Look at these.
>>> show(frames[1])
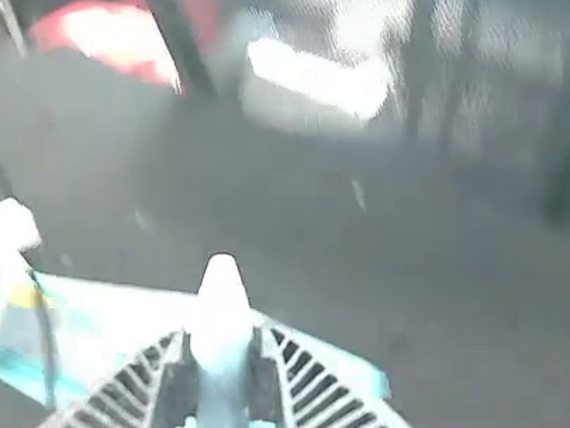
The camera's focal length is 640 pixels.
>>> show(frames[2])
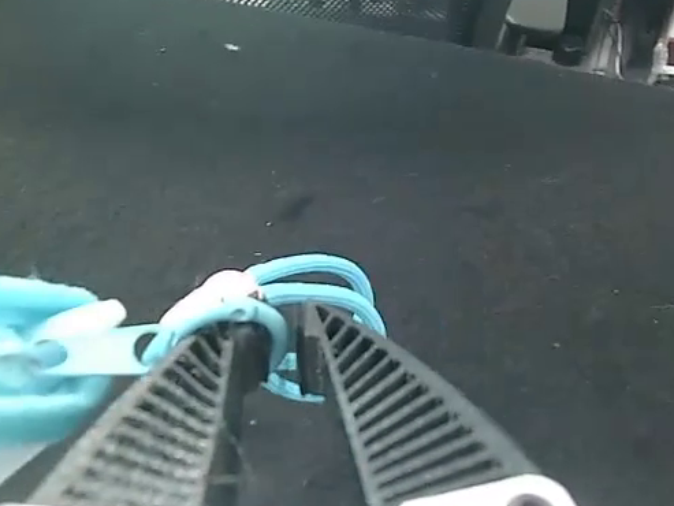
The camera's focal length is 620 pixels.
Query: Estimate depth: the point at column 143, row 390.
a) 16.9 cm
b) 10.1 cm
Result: b)
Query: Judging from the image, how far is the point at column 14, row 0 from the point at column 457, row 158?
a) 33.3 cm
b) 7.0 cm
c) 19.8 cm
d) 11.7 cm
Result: a)
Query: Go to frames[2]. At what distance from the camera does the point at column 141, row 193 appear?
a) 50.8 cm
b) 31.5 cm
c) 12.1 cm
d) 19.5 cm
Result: b)
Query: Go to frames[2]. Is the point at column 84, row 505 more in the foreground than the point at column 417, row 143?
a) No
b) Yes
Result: b)
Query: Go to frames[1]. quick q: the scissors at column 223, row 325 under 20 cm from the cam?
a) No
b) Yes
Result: b)
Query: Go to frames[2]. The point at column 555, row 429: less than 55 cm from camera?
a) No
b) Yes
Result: b)
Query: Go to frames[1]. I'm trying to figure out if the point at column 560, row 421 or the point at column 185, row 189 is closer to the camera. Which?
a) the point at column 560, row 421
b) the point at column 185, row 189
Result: a)
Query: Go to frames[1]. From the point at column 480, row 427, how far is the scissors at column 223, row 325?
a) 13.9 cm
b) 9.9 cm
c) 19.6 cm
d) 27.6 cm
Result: d)
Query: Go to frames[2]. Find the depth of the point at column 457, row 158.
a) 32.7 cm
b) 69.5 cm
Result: a)
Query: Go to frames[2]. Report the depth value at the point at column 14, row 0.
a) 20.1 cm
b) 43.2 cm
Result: b)
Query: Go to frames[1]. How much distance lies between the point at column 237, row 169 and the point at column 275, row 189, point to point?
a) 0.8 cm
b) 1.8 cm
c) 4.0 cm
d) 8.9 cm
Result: c)
